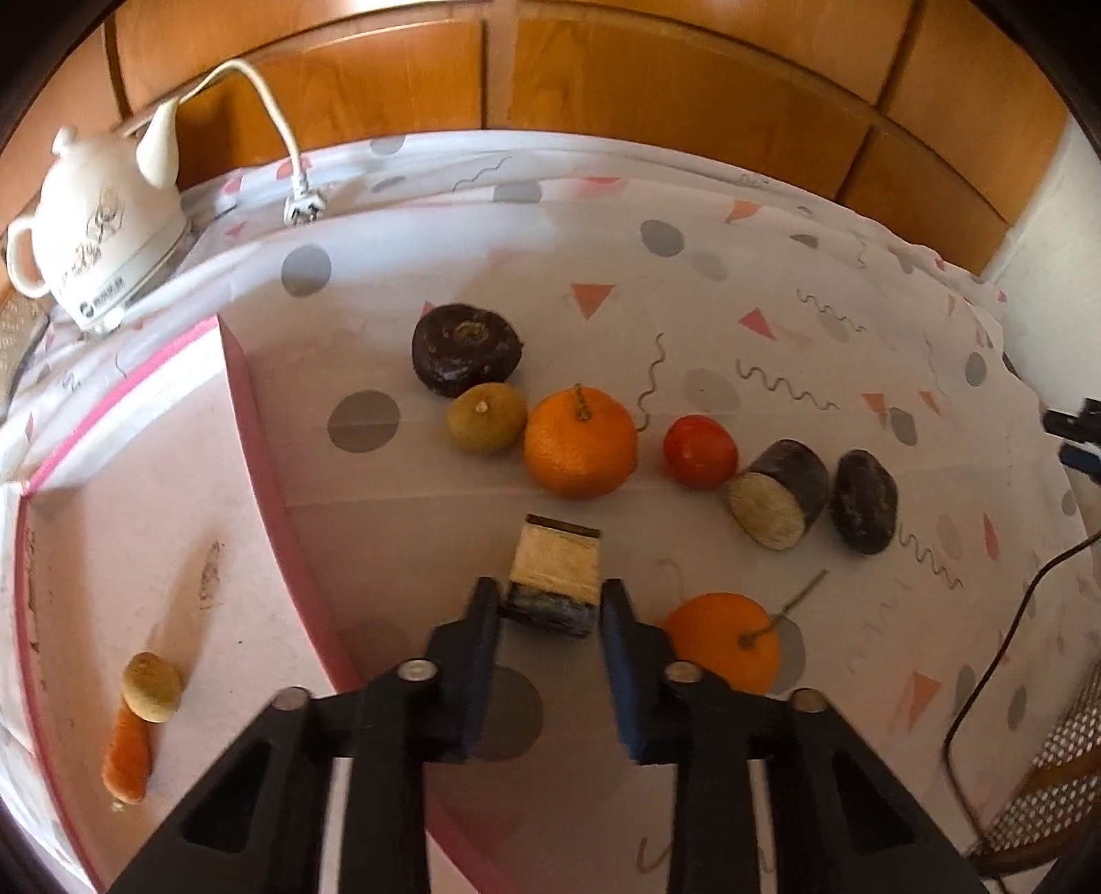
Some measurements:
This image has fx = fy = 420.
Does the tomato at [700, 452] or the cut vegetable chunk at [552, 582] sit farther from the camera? The tomato
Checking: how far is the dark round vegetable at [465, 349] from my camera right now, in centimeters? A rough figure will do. ~16 centimeters
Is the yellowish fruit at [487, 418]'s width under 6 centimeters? Yes
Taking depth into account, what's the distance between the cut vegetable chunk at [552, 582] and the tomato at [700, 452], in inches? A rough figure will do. ~3 inches
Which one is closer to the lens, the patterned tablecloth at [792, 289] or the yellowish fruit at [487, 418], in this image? The yellowish fruit
